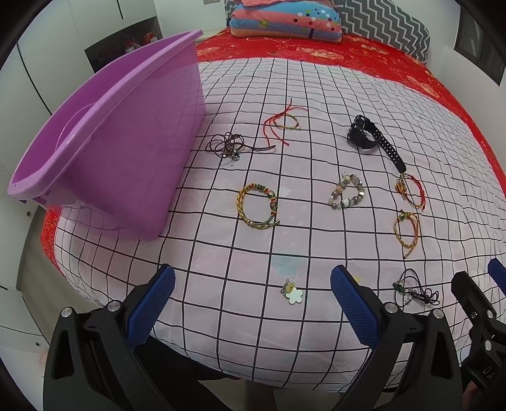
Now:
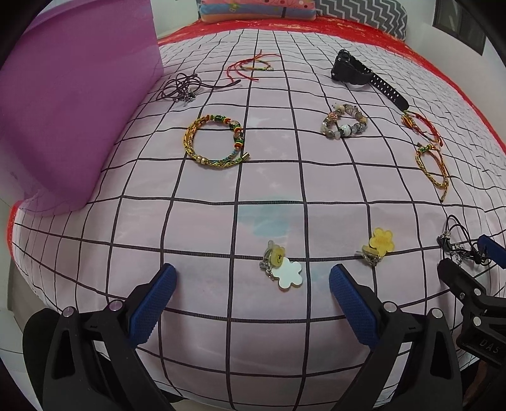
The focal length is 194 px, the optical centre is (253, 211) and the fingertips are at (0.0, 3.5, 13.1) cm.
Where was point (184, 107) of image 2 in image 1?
[232, 166]
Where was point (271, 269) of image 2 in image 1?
[286, 293]
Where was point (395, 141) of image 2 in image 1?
[381, 211]
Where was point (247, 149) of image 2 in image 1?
[278, 216]
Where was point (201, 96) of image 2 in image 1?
[244, 156]
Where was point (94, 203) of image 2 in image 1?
[166, 238]
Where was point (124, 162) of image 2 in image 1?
[189, 210]
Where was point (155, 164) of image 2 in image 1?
[217, 219]
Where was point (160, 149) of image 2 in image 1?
[219, 207]
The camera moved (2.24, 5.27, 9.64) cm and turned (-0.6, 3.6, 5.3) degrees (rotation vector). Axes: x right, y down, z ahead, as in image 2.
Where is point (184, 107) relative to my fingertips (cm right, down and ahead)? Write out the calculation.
Same point in image 1: (232, 166)
Lens distortion: too large to triangulate
Depth ~ 19.0 cm
Right of the camera ~ -7.9 cm
Down from the camera ~ -12.0 cm
Offset = (right, down, depth) - fingertips = (-7.9, -12.0, 19.0) - (0.0, 3.5, 13.1) = (-7.9, -15.5, 5.9) cm
Between the fingers? no
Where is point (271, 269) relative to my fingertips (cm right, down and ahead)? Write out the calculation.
Same point in image 1: (286, 293)
Lens distortion: too large to triangulate
Depth ~ 11.1 cm
Right of the camera = (x - centre x) * depth / focal length = (271 - 253) * 11.1 / 194 = 1.0 cm
Down from the camera = (y - centre y) * depth / focal length = (269 - 211) * 11.1 / 194 = 3.3 cm
Offset = (right, down, depth) - fingertips = (1.0, 3.3, 11.1) - (0.0, 3.5, 13.1) = (1.0, -0.2, -2.0) cm
Between the fingers? yes
